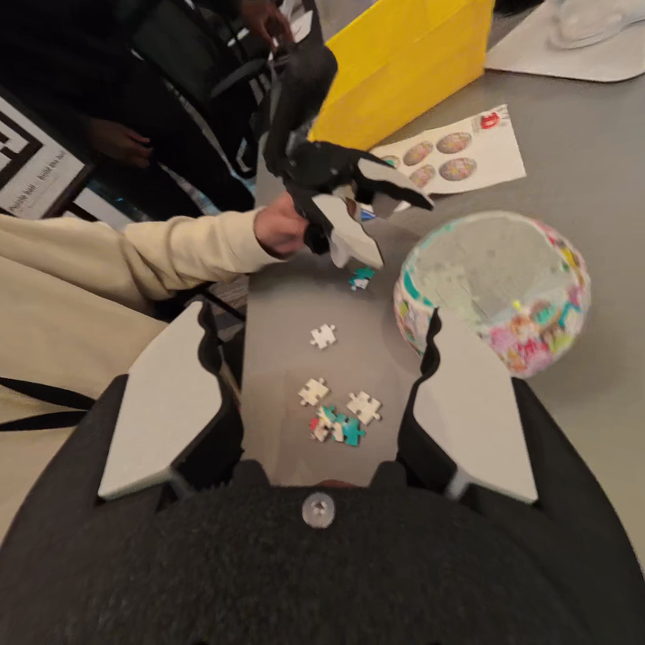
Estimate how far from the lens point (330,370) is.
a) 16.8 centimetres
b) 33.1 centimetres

b

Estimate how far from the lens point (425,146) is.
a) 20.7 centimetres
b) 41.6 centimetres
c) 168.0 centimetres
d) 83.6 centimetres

b

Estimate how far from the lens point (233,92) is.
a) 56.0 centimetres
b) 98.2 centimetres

b

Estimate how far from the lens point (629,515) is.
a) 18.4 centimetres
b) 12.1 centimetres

a

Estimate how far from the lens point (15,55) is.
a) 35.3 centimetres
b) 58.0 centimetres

b

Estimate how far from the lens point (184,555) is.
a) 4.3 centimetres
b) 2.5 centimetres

a

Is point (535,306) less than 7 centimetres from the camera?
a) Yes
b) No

b

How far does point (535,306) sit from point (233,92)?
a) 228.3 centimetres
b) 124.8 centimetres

b

